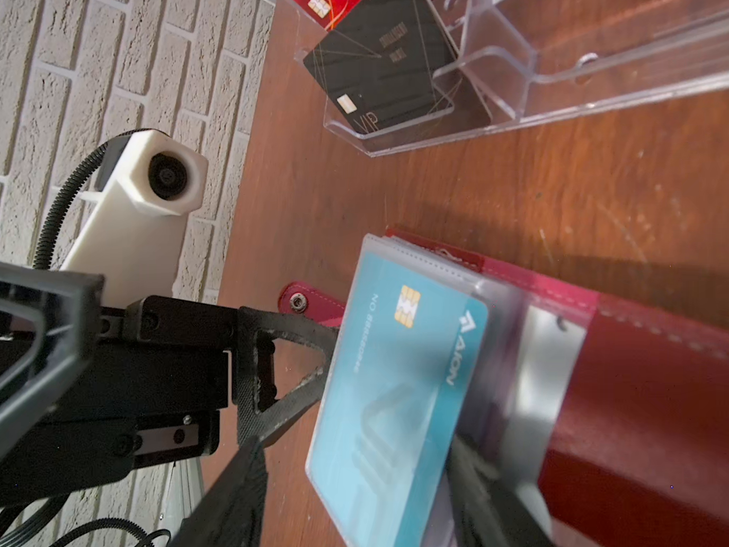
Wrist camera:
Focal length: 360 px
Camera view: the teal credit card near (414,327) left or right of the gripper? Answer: From the hand's current position, the teal credit card is to the right.
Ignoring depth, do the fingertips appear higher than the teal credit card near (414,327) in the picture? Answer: No.
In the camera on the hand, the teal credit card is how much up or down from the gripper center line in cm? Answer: Measured in the wrist cam image, the teal credit card's vertical distance from the end effector's aim line is 2.3 cm up.
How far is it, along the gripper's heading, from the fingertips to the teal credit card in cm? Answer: For the fingertips to be even with the teal credit card, the arm must advance 2.1 cm.
